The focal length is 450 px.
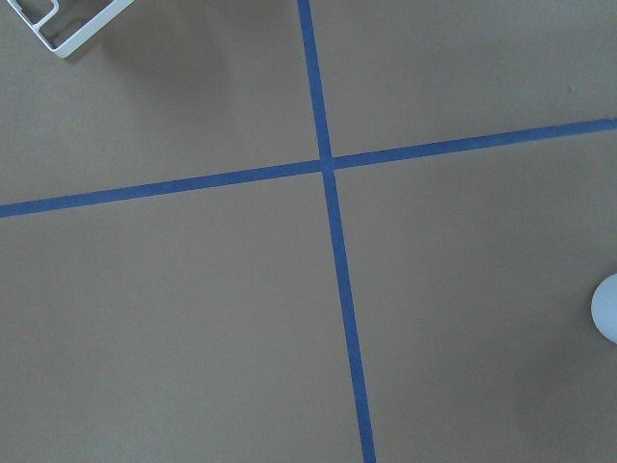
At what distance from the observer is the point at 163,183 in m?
0.37

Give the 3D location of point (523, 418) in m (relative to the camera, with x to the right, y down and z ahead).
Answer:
(0.173, 0.148, 0.361)

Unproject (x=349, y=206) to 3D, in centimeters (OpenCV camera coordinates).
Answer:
(3.3, -2.2, 36.7)

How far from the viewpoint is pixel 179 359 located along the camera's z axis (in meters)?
0.37

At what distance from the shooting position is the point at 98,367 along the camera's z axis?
1.205ft

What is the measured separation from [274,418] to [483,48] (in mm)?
347

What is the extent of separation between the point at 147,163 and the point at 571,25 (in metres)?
0.37

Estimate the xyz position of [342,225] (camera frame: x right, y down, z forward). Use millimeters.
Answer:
(28, -7, 367)

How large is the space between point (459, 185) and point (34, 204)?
1.151 ft

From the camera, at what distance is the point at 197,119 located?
0.37 m

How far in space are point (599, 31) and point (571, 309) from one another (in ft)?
0.75

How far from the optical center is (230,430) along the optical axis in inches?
14.34

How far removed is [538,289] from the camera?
0.36 meters

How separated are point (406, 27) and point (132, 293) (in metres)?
0.31

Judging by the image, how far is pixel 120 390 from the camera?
1.203ft

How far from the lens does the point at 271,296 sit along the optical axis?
366 millimetres

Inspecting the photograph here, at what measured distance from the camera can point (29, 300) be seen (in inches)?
14.55
